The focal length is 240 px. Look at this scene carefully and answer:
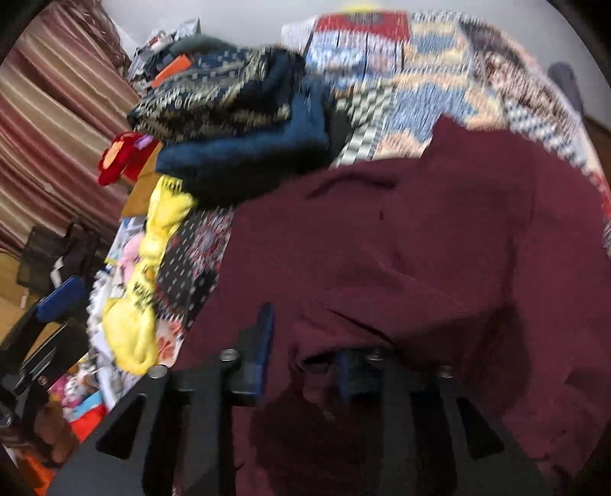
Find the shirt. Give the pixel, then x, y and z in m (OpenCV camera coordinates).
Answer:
(421, 236), at (0.079, -0.010, 0.138)

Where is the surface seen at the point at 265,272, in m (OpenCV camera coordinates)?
(-0.030, 0.017, 0.209)

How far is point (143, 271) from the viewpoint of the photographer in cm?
35.2

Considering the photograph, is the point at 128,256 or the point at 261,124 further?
the point at 128,256

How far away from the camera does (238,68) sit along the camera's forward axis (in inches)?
9.38

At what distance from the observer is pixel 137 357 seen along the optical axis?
31.2 centimetres

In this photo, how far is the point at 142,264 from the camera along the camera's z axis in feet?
1.195

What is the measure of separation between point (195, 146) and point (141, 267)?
25.1cm

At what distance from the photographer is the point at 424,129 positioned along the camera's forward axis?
0.703ft

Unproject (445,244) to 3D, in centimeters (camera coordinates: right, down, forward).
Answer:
(9.0, -0.5, 12.4)

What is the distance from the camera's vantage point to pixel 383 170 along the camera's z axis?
19.5 centimetres

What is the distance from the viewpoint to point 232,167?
0.261 m

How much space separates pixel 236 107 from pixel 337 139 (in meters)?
0.129

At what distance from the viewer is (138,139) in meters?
0.820

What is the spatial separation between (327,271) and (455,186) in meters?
0.113

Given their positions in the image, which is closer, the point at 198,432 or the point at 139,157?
the point at 198,432

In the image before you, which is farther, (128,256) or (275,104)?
(128,256)

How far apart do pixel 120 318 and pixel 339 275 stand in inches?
16.76
